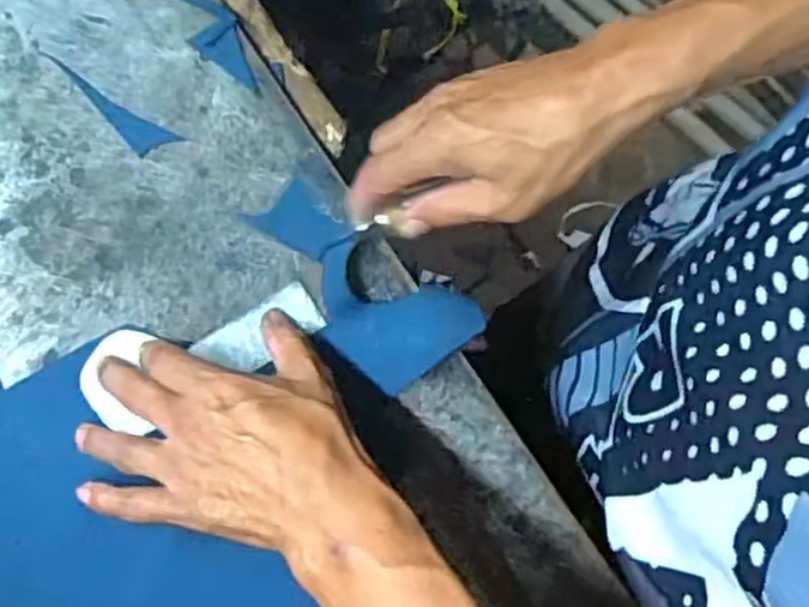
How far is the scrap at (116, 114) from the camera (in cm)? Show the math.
Edge pixels: (42, 53), (182, 142)
True span ≈ 10.3 cm
Apparent span = √((182 - 42)² + (142 - 53)²) = 166 px
Focal length ≈ 790 px
Distance from the camera = focal length × true span / apparent span = 790 × 10.3 / 166 = 49.0 cm
